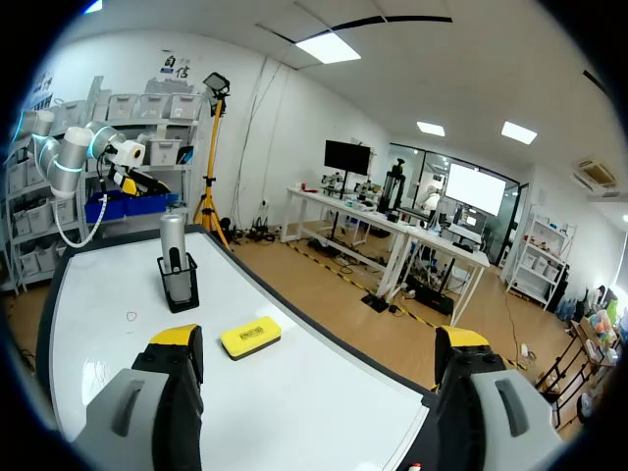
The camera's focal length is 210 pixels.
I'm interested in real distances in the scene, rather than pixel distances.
- Judging from the image, how far is the spot at [266, 76] from the spot at [263, 255]? Round it. Spell it out.
- Two hundred forty-six centimetres
- How much farther from the camera is the spot at [400, 107] than the spot at [266, 76]? Round it. Spell it out.
- One hundred four centimetres
- Estimate the camera's range to the spot at [182, 178]. Round it. Spell it out.
- One hundred eighty-eight centimetres
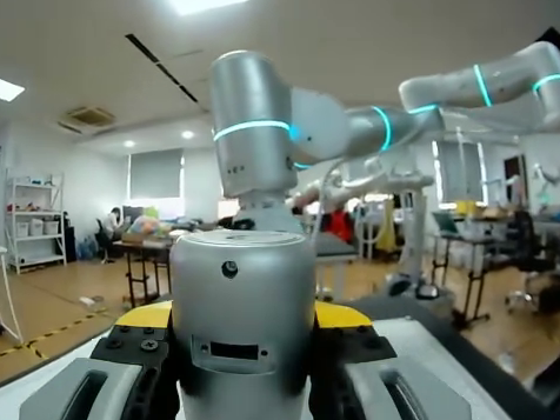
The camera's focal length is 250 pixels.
- Judging from the image, how far is the spot at [73, 157] from the spot at [208, 67]? Round it. Spell it out.
- Three hundred seventy-three centimetres
- How much farther from the camera is the spot at [73, 157] than the spot at [384, 6]? Round it. Spell it out.
- Two hundred twenty-nine centimetres
- Estimate the camera's range to the spot at [141, 64]. Round it. Spell it out.
- Two hundred nine centimetres
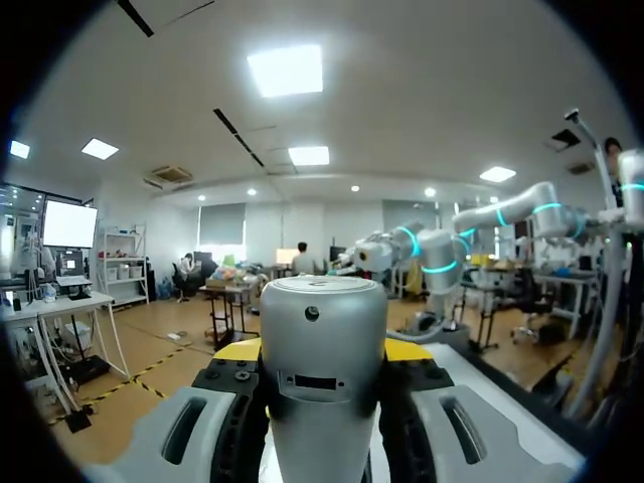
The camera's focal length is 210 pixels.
- Judging from the image, how far is the spot at [301, 189] from the spot at [389, 161]? Round it. Spell it out.
- Two hundred six centimetres
- How much farther from the camera is the spot at [389, 161] than the spot at [417, 116]? Round it. Spell it out.
- One hundred thirty-two centimetres
- Estimate the camera's range to the spot at [449, 96]. Round it. Spell it out.
- One hundred forty-nine centimetres
